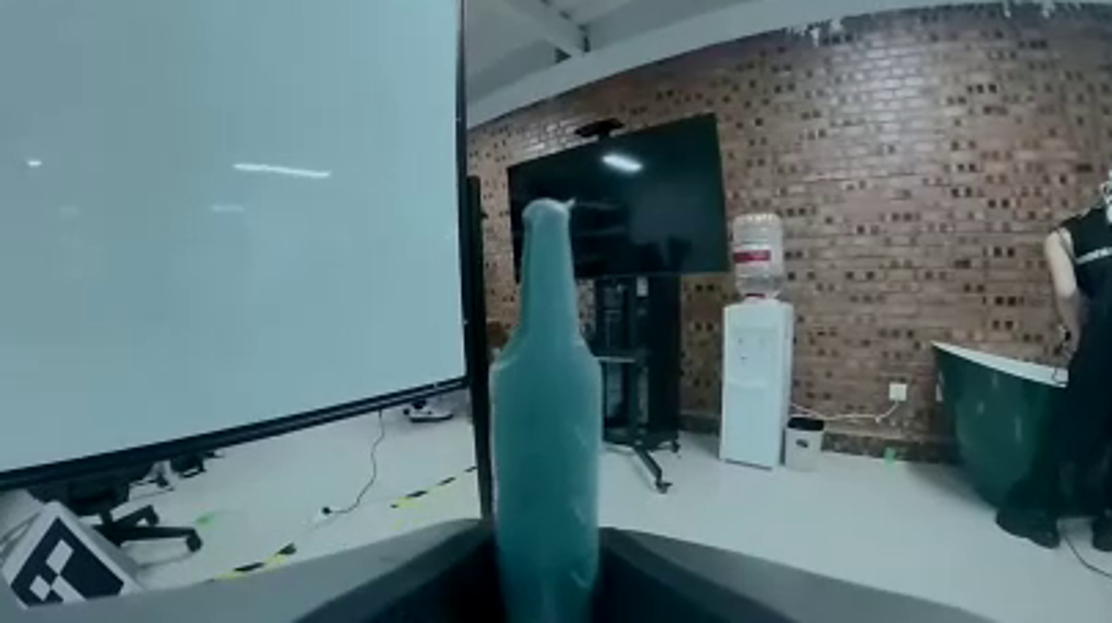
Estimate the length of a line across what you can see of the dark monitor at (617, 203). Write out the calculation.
Real span ~ 64.3 cm
Edge pixels: (611, 138), (624, 274)
Span in the image = sqrt((624 - 611)**2 + (274 - 138)**2) = 137 px
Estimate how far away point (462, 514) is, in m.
1.605
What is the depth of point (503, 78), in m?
2.996
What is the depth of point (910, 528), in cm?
117.9
